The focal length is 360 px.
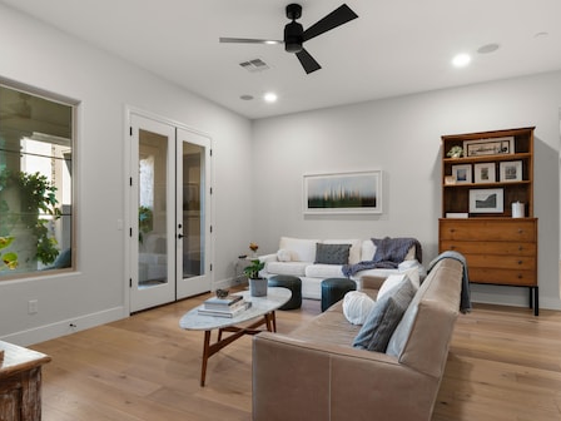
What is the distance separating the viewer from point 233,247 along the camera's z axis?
6.05 metres

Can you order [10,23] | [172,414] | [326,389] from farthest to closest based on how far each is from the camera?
1. [10,23]
2. [172,414]
3. [326,389]

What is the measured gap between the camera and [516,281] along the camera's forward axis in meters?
4.25

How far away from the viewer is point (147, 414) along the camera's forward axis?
2.16m

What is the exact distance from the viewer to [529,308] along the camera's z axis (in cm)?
450

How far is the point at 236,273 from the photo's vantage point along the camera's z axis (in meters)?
6.05

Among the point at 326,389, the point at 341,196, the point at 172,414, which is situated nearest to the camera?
the point at 326,389

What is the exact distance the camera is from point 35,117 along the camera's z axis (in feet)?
11.4

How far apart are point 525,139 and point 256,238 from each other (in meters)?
4.25

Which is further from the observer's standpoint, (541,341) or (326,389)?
(541,341)

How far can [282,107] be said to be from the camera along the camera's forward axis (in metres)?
5.89

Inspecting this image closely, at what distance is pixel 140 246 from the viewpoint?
441 centimetres

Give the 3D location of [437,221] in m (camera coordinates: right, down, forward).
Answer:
(2.19, 0.15, 5.08)

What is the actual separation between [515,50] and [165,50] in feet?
12.5

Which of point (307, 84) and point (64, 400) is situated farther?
point (307, 84)

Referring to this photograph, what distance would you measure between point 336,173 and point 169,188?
2.57 m

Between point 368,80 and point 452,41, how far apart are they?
1220mm

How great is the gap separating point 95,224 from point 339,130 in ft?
12.5

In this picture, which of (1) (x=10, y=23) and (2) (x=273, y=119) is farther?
(2) (x=273, y=119)

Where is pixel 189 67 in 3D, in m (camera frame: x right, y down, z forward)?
(-1.10, -1.73, 4.37)

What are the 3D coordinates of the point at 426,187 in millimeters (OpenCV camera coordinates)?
(2064, -328, 5152)

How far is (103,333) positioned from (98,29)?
299 centimetres

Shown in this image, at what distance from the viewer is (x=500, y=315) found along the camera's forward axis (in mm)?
4233
